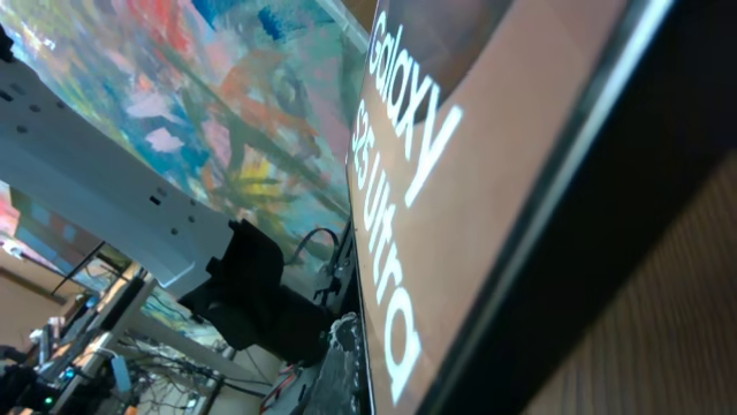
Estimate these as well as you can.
In terms of depth, which comes first from the camera: the spot at pixel [708, 243] or the spot at pixel [159, 34]?
the spot at pixel [708, 243]
camera-to-spot at pixel [75, 75] minus camera-to-spot at pixel [289, 27]? Answer in mm. Roughly is fine. Say it as you would aloud.
three hundred fifteen millimetres
How far is the spot at pixel [162, 279] from where the picture was taken? Answer in mm. Roughly is fine. Say it as you would aloud.
two hundred eighty-eight millimetres
The spot at pixel [349, 307] — depth? Answer in mm. Roughly is fine. Say it as you would aloud.
four hundred one millimetres
How much distance lies between the spot at pixel [302, 299] and the spot at pixel [162, 279], point to point? Answer in mm. Roughly is fine. Say it as you would aloud.
one hundred thirty-five millimetres
Using depth, how far is the spot at pixel [349, 307] from the spot at pixel [75, 75]? Answer in mm. Roughly is fine. Say it as you would aloud.
one thousand one hundred eighty-six millimetres
What distance is the spot at pixel [302, 299] from the camera at? Answer in mm. Roughly is fine. Say it as you would aloud.
three hundred seventy-nine millimetres
distance from the spot at pixel [289, 27] to the spot at pixel [159, 34]? Answer in mm. Roughly is fine. Say it as you would aloud.
three hundred fifty-eight millimetres
